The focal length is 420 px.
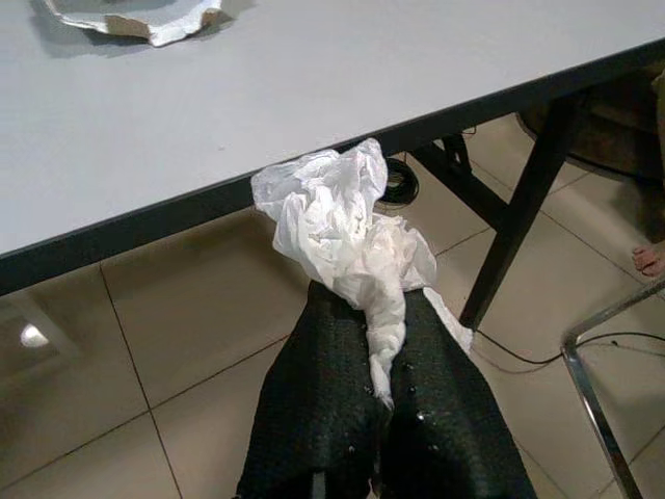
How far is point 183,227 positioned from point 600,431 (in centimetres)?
88.4

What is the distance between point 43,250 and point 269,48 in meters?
0.15

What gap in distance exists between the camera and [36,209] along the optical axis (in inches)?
5.68

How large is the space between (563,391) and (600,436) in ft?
0.30

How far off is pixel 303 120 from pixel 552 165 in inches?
12.90

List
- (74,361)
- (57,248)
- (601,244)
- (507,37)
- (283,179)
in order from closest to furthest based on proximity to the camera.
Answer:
1. (283,179)
2. (57,248)
3. (507,37)
4. (74,361)
5. (601,244)

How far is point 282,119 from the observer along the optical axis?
0.18 m

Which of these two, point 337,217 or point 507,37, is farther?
point 507,37

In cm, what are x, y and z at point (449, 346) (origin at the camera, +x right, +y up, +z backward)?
(1.9, -1.6, -6.7)

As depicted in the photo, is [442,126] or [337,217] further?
[442,126]

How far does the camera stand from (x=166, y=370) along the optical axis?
32.92 inches

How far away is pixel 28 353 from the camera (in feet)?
2.74

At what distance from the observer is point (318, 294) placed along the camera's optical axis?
7.8cm

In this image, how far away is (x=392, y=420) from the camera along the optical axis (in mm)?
62

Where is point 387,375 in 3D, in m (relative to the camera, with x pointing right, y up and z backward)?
(0.008, -0.020, -0.064)

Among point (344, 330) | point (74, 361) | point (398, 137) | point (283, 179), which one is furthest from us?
point (74, 361)

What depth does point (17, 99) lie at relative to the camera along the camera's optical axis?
18.9cm

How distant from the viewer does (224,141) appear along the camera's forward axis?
17.2 cm

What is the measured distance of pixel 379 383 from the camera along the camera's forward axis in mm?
63

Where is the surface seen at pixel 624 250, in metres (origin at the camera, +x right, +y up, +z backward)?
(0.744, -0.012, -1.066)

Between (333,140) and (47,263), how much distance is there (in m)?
0.11

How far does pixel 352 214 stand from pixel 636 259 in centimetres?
119.0

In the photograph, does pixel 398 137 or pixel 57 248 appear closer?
pixel 57 248
